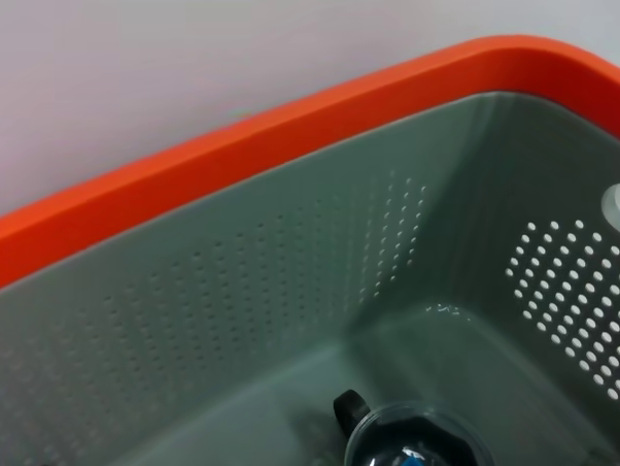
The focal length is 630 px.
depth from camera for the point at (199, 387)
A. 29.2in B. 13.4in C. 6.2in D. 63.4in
B. 13.4in

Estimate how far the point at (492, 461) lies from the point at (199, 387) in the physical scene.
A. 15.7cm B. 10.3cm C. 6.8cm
A. 15.7cm

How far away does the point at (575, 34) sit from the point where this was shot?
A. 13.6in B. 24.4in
A. 13.6in

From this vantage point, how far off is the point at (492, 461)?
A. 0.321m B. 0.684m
A. 0.321m

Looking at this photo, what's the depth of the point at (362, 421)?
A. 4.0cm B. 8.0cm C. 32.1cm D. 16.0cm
C. 32.1cm

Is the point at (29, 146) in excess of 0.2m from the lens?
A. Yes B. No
A. Yes

